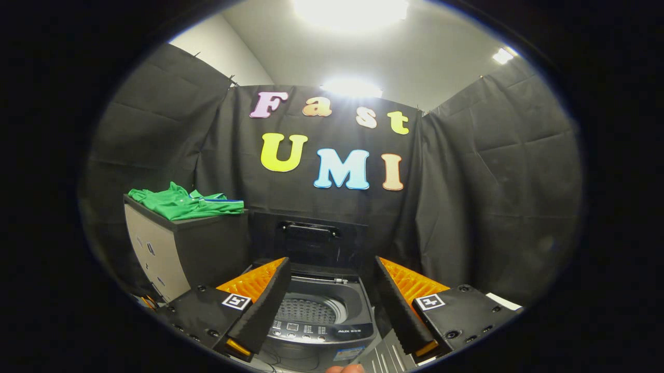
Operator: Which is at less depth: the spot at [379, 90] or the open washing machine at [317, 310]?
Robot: the open washing machine at [317, 310]
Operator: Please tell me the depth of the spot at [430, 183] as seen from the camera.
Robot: about 0.991 m
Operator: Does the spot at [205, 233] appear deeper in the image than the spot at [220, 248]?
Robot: no
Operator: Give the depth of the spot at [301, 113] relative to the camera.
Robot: about 1.132 m
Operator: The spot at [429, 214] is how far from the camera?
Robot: about 0.912 m
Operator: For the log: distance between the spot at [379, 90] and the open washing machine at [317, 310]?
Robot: about 2.903 m
